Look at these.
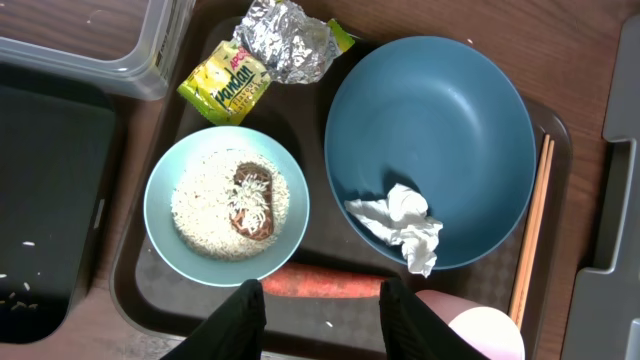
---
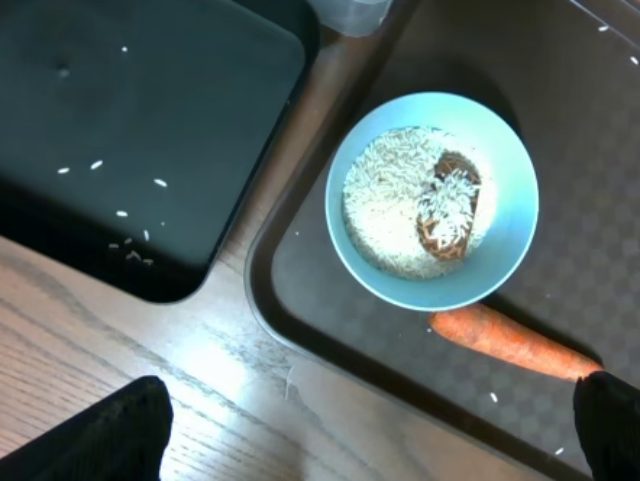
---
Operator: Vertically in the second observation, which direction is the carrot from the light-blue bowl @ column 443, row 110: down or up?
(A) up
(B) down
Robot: (B)
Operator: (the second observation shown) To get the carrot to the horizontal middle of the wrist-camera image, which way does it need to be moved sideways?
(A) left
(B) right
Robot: (A)
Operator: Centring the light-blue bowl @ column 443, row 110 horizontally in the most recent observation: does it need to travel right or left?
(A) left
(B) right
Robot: (A)
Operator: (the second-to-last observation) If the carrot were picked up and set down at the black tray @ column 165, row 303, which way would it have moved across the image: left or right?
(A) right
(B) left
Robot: (B)
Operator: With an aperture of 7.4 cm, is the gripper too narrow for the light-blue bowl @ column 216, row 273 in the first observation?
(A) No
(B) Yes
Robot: (B)
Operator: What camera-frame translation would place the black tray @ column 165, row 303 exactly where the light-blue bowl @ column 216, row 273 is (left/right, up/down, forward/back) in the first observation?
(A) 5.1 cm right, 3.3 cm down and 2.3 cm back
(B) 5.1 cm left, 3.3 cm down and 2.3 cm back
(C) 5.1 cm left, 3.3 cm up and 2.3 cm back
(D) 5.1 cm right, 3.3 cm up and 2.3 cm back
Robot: (D)
